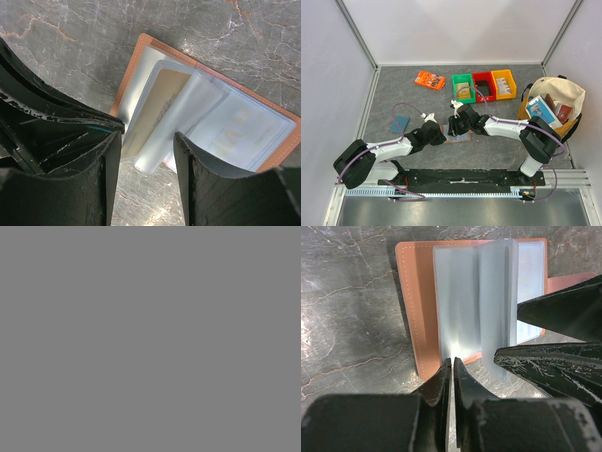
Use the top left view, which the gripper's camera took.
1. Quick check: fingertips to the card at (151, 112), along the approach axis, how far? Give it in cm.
1.4 cm.
